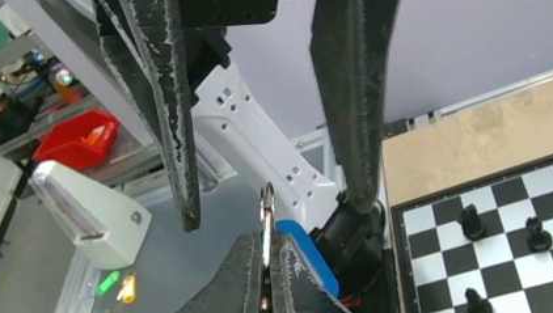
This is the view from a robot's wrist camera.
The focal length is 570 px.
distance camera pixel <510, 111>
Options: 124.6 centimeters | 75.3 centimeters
75.3 centimeters
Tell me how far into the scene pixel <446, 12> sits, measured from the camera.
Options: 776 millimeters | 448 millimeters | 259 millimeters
776 millimeters
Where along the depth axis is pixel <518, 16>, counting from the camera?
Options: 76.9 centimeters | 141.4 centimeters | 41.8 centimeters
76.9 centimeters
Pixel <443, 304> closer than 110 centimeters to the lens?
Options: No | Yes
Yes
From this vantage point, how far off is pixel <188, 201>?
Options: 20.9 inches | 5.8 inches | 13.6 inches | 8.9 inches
5.8 inches
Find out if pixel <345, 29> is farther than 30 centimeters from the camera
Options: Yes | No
No
